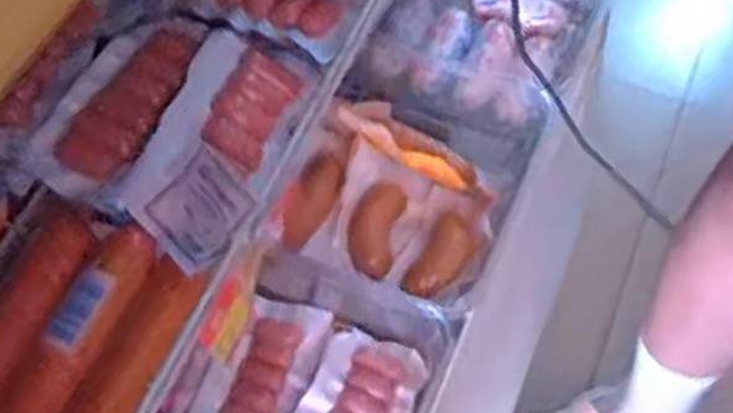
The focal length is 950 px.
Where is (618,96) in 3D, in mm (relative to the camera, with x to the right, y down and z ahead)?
(341, -149, 1303)

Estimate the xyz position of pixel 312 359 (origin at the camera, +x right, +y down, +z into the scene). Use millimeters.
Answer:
(-36, 101, 628)

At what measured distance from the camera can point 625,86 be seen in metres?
1.305

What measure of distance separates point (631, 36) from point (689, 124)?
150 millimetres

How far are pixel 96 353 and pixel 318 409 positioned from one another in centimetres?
22.4

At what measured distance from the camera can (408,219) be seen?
742 mm

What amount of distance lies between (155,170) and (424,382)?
10.14 inches

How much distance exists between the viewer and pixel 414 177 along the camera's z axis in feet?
2.494

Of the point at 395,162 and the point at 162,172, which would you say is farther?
the point at 395,162

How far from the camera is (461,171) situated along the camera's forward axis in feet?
2.407

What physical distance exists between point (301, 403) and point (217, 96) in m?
0.222

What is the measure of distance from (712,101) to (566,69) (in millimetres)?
536

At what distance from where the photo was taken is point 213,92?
1.537ft

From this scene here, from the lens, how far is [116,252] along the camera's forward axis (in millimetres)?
424

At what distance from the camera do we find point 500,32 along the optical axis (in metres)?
0.806

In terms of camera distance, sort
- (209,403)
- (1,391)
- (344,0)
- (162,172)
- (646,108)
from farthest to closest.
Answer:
(646,108)
(209,403)
(344,0)
(162,172)
(1,391)

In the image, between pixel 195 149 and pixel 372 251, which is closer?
pixel 195 149

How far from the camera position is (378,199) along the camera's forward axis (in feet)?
2.435

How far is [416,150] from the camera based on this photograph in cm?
74.2

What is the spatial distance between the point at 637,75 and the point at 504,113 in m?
0.585

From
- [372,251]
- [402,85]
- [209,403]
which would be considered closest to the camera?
[209,403]

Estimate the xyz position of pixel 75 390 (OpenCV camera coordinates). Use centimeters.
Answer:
(-12.1, 7.6, 39.0)
